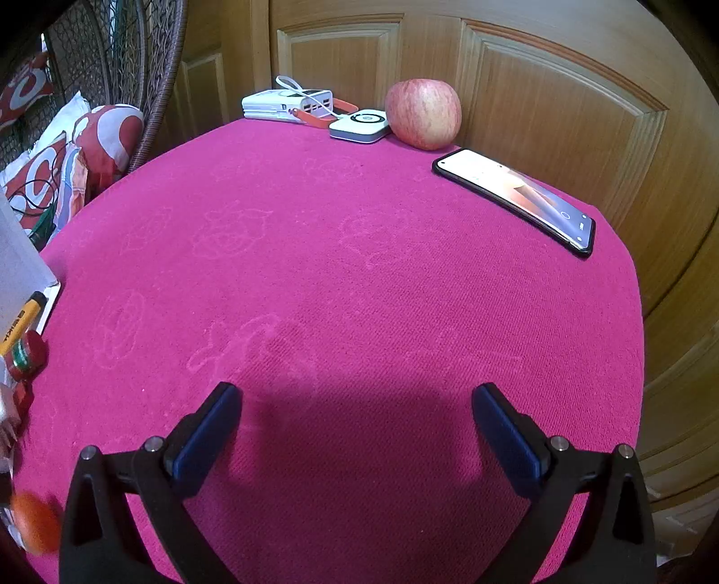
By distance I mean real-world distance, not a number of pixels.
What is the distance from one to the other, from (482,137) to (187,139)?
0.768m

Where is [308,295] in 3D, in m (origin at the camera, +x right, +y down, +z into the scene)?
(-0.025, -0.004, 0.140)

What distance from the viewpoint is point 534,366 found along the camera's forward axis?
0.377ft

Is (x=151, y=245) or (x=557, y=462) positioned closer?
(x=557, y=462)

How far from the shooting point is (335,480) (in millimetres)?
89

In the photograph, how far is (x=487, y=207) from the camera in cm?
19.0

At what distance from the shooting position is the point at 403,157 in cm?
23.6

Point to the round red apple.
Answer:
(423, 112)

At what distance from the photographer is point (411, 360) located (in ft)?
0.392

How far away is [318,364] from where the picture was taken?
0.388ft

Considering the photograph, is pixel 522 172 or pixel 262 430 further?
pixel 522 172

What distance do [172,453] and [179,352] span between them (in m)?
0.076

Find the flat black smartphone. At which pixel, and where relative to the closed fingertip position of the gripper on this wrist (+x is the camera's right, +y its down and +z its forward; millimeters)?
(517, 200), offset (129, -119, 57)

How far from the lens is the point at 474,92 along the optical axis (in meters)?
0.216

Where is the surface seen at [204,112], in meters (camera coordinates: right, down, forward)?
(-0.367, -0.455, 0.469)

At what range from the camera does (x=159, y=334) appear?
124 mm

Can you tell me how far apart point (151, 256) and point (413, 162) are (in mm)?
237

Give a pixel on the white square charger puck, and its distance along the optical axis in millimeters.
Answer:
(360, 125), 256 millimeters

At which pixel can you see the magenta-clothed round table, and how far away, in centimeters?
(360,279), 14.7 centimeters

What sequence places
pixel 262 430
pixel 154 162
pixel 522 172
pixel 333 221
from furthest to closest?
pixel 154 162
pixel 522 172
pixel 333 221
pixel 262 430

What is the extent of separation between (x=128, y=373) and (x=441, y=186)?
0.837ft
